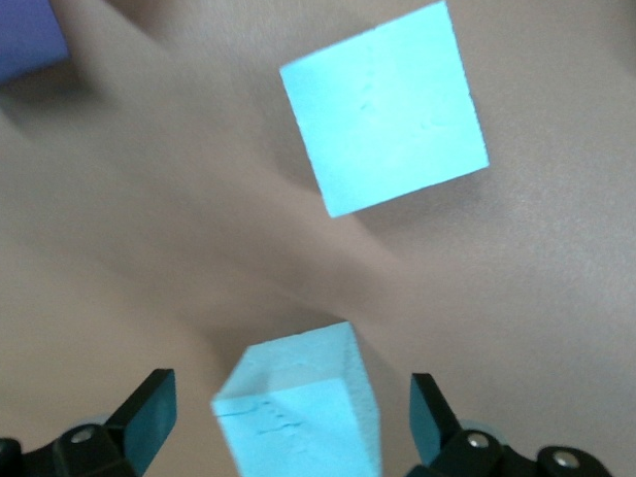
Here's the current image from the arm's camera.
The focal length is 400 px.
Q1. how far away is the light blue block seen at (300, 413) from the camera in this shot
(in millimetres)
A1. Depth: 172 millimetres.

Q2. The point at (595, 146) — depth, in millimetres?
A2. 189 millimetres from the camera.

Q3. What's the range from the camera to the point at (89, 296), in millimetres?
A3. Roughly 244 millimetres from the viewpoint.

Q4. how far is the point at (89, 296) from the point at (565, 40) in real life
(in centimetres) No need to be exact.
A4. roughly 29 centimetres

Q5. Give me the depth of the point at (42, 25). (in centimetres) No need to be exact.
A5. The depth is 20 centimetres.

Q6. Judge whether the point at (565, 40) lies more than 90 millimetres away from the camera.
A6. yes

